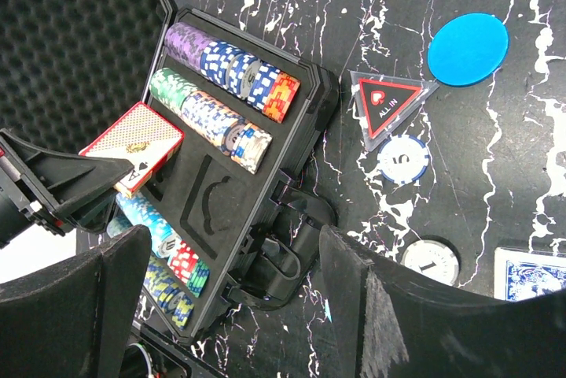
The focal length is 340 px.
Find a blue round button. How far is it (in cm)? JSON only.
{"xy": [468, 49], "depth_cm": 24.2}
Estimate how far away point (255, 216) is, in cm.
31.8
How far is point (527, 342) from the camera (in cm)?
4.2
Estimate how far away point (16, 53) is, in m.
0.422
